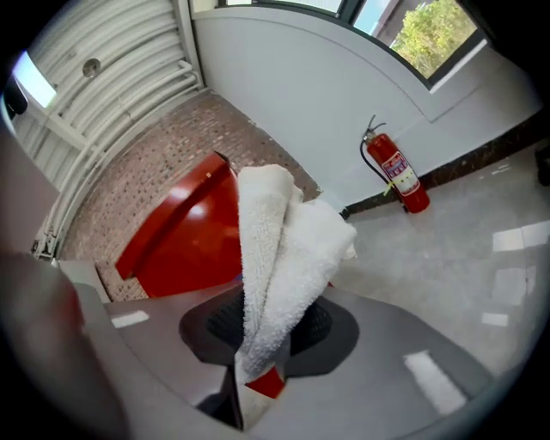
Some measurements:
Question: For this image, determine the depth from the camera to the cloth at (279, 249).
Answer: Roughly 7.2 cm from the viewpoint.

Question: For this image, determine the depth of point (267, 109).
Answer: Roughly 105.7 cm from the viewpoint.

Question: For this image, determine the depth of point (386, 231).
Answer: Roughly 56.4 cm from the viewpoint.

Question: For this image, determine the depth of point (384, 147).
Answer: Roughly 43.2 cm from the viewpoint.

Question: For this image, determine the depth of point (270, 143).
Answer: Roughly 131.1 cm from the viewpoint.

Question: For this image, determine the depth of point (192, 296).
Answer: Roughly 6.2 cm from the viewpoint.

